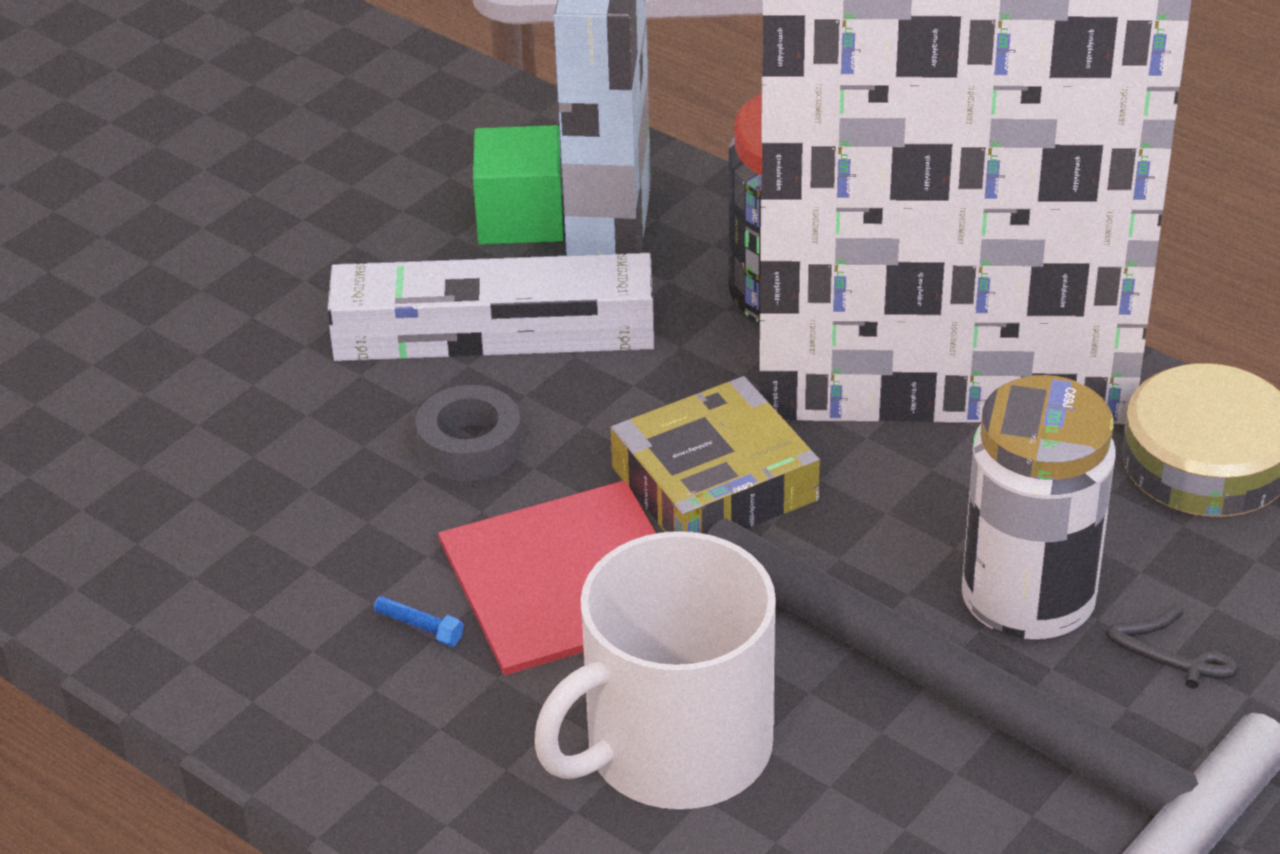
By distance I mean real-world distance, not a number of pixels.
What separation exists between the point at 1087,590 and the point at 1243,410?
0.150 m

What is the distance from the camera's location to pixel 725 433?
1.313 m

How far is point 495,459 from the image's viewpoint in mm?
1331

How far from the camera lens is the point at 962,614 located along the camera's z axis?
49.42 inches

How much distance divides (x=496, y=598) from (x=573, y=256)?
23.4 cm

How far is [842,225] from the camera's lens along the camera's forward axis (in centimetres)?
127.7

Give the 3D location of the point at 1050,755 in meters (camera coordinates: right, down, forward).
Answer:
(0.185, 0.148, 1.174)

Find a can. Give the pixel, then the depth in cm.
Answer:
[1205,440], 129.2 cm

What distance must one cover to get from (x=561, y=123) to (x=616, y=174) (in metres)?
0.043

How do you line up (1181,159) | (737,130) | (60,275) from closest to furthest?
(737,130)
(60,275)
(1181,159)

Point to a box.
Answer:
[715,460]

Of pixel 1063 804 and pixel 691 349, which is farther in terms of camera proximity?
pixel 691 349

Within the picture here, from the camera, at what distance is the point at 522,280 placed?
1400 mm

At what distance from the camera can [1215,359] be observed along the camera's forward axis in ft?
8.866

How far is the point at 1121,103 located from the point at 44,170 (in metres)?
0.664

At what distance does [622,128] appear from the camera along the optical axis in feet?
4.561

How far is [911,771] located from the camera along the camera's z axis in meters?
1.182

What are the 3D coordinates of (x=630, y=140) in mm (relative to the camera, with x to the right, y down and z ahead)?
(-5, -153, 1395)

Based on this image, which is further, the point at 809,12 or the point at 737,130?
the point at 737,130
